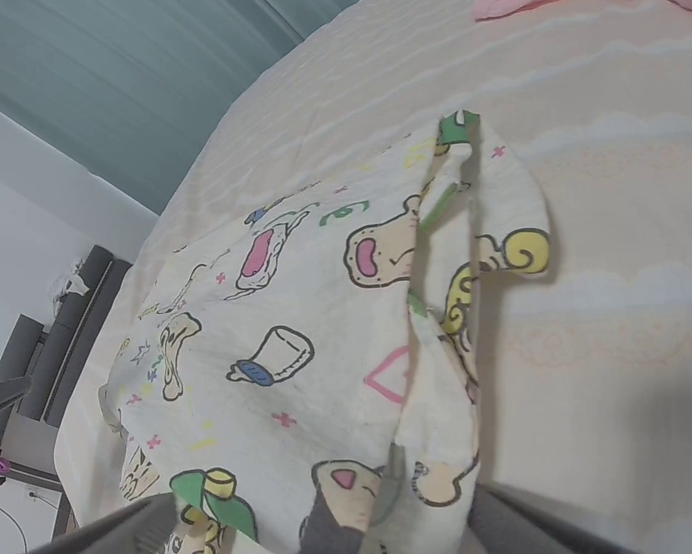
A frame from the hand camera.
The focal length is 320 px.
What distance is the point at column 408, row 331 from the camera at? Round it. It's 10 cm away.
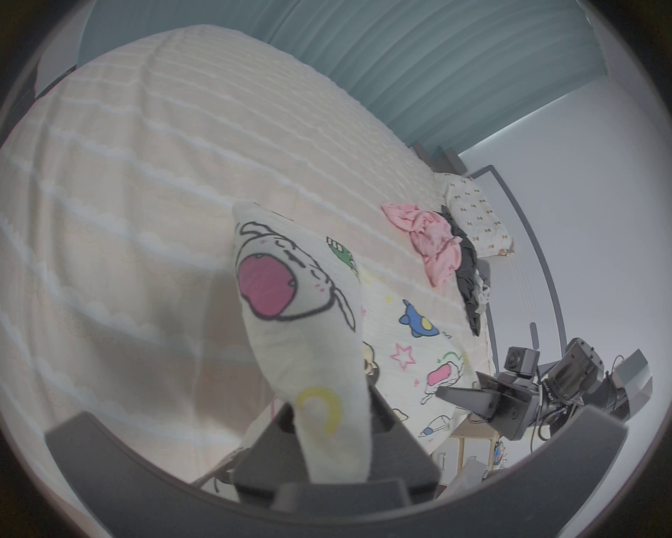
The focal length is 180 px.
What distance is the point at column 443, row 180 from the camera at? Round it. It's 105 cm away.
